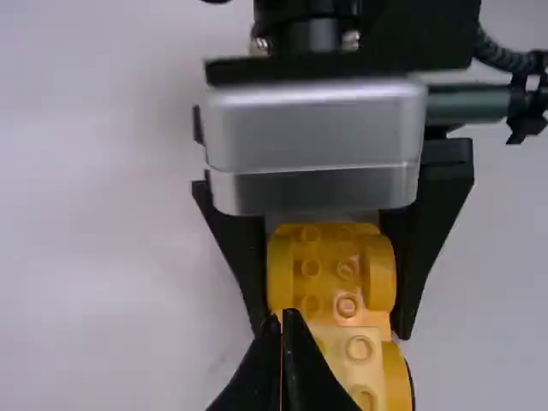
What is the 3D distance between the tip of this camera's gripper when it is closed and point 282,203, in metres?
0.036

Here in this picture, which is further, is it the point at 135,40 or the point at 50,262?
the point at 135,40

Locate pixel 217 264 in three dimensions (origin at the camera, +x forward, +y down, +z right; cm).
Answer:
(17.9, 3.0, -3.4)

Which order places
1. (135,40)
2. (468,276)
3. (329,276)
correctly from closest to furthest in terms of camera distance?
(329,276), (468,276), (135,40)

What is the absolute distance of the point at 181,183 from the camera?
201 millimetres

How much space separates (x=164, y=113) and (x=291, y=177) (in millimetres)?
164

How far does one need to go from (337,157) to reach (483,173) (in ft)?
0.487

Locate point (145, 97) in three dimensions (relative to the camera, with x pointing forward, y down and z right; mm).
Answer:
(234, -79, -95)

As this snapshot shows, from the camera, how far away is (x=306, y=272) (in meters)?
0.146

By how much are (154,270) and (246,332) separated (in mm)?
60

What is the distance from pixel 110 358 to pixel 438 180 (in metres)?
0.166

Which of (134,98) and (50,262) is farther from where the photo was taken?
(134,98)

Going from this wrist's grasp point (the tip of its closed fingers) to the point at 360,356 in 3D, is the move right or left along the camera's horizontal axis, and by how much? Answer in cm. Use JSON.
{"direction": "right", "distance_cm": 2.9}

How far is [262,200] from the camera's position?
0.099 meters

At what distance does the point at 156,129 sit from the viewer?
0.221 m

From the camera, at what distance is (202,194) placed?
0.411 ft

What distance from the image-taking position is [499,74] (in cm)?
23.4

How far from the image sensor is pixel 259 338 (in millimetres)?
75

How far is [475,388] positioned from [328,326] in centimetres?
7.8

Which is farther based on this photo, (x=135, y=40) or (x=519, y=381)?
(x=135, y=40)

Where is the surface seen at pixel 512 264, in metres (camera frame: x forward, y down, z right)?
(0.173, 0.029, 0.121)

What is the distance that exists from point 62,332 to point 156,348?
0.161ft

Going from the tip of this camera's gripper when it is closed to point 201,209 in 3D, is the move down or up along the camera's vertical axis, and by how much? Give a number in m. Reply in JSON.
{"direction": "up", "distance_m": 0.034}

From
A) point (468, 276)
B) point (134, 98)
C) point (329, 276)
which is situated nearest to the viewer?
point (329, 276)

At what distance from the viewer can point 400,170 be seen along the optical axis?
0.093 meters

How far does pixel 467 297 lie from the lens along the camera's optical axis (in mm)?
167

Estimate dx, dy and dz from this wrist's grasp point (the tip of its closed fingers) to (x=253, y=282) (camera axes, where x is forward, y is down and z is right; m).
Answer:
(0.043, -0.004, -0.012)
